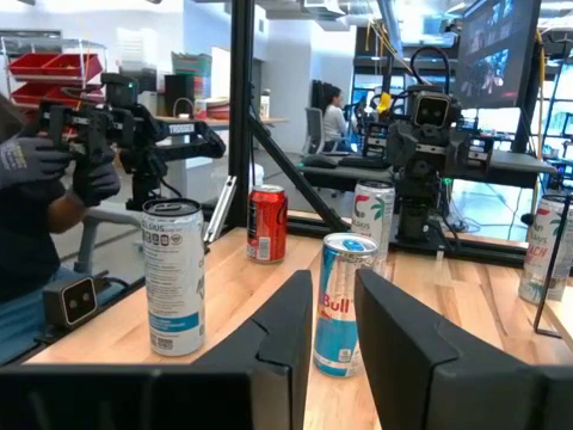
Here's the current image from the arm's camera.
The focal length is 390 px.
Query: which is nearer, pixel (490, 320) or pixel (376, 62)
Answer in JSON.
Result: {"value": "pixel (490, 320)"}
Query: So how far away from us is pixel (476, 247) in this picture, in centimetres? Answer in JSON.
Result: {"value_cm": 74.6}
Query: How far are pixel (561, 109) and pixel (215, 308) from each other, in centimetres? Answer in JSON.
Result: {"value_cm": 506.9}
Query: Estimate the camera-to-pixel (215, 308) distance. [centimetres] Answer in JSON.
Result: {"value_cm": 48.9}
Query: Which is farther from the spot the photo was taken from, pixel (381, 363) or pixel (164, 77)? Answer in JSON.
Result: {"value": "pixel (164, 77)"}
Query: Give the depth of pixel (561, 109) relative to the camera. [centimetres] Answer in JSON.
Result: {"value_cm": 420.7}
